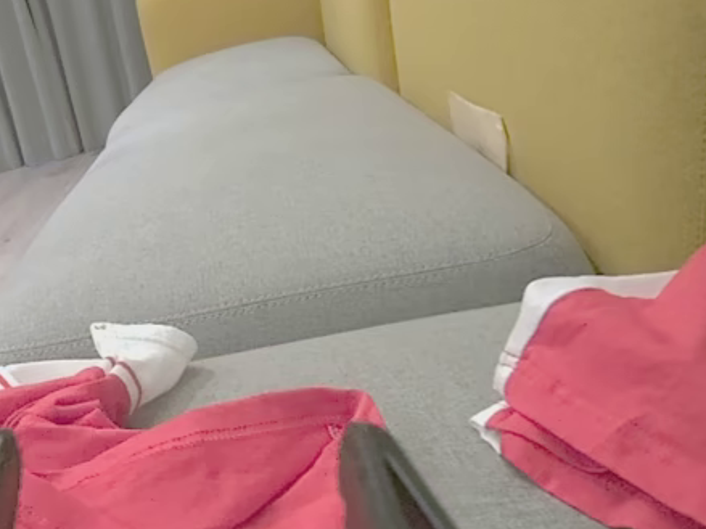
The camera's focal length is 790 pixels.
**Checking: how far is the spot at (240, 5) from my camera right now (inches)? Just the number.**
110.7

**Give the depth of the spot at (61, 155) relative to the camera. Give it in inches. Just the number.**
147.2

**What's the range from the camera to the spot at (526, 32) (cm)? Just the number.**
86.2

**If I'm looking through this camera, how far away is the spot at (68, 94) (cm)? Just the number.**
368.3

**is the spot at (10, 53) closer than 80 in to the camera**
No.

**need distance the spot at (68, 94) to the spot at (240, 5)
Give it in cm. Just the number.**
128.0

